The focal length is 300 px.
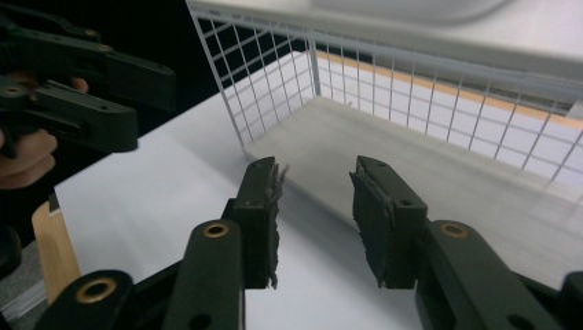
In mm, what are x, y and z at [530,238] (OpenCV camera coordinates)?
(200, 62, 248)

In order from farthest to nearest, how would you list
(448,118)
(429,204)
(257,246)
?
1. (448,118)
2. (429,204)
3. (257,246)

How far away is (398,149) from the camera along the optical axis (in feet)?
1.151

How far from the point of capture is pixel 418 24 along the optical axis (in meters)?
0.143

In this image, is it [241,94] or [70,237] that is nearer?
[70,237]

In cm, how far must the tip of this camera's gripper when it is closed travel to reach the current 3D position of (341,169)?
23.8

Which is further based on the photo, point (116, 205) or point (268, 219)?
point (116, 205)

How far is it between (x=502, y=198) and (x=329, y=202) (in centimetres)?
16.3

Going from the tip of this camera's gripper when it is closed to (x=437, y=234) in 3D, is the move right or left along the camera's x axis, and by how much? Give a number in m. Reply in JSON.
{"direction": "right", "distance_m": 0.024}

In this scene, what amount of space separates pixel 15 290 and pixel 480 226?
1.449 m

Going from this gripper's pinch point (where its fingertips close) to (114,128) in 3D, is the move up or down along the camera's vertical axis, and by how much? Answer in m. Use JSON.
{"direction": "up", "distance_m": 0.023}

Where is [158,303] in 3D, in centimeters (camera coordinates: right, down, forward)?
(-2.8, 3.0, 6.4)

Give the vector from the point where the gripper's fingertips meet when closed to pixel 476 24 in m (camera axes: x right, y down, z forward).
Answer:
(0.073, -0.069, 0.019)

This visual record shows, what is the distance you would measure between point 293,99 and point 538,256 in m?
0.369

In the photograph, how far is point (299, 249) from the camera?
0.299 meters

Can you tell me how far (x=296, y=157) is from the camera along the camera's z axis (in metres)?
0.373

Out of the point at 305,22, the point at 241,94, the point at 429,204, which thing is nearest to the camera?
the point at 305,22

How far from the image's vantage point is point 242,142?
0.406 metres

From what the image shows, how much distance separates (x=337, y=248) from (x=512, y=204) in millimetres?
166

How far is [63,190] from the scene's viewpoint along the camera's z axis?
1.438ft

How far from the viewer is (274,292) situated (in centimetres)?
27.3

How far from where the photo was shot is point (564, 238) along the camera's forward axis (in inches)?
9.58

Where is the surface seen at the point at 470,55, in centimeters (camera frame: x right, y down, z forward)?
(7.6, -4.6, 12.6)

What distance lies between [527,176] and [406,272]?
29.6cm

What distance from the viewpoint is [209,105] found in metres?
0.537

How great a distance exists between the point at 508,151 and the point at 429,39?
0.275m
